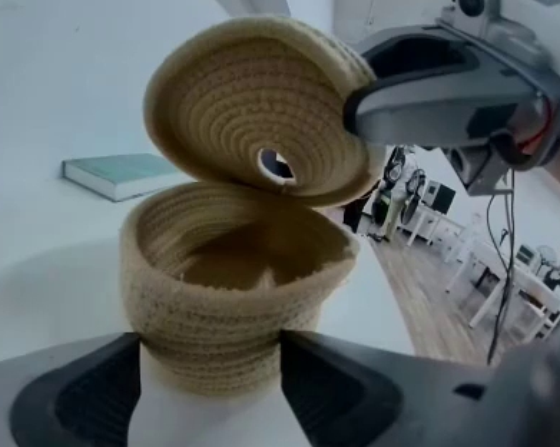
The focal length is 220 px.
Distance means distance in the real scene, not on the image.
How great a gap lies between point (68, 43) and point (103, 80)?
0.354ft

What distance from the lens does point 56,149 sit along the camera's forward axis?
24.3 cm

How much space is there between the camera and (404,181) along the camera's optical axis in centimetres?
281.2

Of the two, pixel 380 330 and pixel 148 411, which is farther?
pixel 380 330

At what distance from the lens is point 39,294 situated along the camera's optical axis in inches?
3.81

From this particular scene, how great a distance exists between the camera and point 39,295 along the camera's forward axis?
9.6 cm

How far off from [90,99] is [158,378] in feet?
1.584

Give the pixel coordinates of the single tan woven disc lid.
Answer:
(252, 116)

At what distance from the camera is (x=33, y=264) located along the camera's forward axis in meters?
0.112

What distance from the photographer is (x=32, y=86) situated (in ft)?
0.513

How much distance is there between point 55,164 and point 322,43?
0.459m

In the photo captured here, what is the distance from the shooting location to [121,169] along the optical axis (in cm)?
32.1

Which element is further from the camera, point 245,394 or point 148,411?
point 245,394

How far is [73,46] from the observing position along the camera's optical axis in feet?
0.638

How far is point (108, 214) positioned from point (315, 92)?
0.294 m

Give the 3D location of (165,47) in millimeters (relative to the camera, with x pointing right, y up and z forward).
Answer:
(-260, 461, 407)

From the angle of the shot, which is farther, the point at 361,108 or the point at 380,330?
the point at 380,330

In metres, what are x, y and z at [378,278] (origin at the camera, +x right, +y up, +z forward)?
(0.172, -0.093, 0.374)
